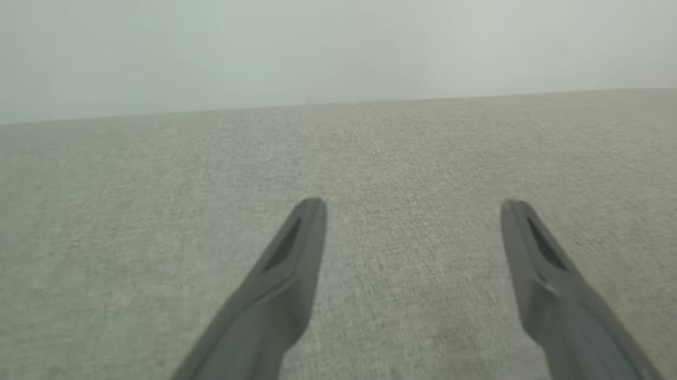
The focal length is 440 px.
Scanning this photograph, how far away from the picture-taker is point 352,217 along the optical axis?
171mm

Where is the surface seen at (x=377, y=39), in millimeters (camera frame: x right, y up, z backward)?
(41, 160, -458)

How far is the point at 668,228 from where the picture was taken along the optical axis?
0.165m

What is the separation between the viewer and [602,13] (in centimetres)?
49.1

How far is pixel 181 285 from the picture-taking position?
142 mm

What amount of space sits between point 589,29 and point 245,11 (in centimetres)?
40.0

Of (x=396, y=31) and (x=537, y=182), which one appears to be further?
(x=396, y=31)

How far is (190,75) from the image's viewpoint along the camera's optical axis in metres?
0.442

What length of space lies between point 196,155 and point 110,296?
9.3 centimetres

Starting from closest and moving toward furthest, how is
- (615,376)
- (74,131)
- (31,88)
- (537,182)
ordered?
1. (615,376)
2. (537,182)
3. (74,131)
4. (31,88)

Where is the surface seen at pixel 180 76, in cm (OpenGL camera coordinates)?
(-15.0, 10.9, -44.1)

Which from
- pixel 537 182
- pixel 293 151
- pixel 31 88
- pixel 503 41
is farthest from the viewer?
pixel 503 41

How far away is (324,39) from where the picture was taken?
0.448m

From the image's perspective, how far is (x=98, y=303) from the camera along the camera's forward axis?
0.137 metres

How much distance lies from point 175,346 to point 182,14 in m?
0.366

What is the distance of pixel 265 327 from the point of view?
3.06 inches

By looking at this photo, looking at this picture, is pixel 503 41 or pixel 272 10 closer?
pixel 272 10

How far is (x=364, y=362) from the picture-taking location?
0.385 feet

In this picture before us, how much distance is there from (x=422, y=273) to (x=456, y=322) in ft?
0.073

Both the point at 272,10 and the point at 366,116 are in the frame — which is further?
the point at 272,10

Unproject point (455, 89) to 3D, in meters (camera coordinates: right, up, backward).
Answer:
(0.138, 0.120, -0.502)

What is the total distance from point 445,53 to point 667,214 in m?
0.349

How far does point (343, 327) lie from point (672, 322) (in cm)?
10.6
